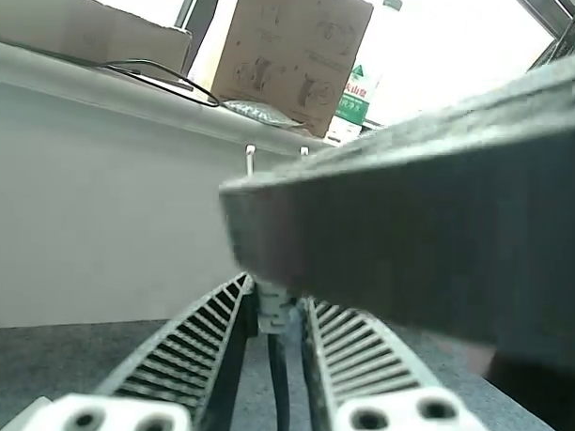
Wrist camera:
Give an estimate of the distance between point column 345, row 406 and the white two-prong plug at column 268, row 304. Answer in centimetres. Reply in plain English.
The vector from point column 345, row 406 to the white two-prong plug at column 268, row 304 has a length of 5 cm.
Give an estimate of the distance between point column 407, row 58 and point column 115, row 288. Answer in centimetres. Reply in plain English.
The vector from point column 407, row 58 to point column 115, row 288 has a length of 78 cm.
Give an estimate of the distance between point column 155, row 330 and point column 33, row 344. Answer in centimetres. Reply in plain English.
The vector from point column 155, row 330 to point column 33, row 344 has a length of 13 cm.
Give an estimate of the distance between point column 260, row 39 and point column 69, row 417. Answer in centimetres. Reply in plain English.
The vector from point column 260, row 39 to point column 69, row 417 has a length of 47 cm.
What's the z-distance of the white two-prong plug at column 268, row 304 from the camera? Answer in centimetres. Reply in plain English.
From the viewpoint of this photo, the white two-prong plug at column 268, row 304 is 13 cm away.
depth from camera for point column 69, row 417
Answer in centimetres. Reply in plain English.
The z-distance from the camera to point column 69, row 417 is 7 cm.
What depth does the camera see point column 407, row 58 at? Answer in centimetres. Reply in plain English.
The depth of point column 407, row 58 is 94 cm.
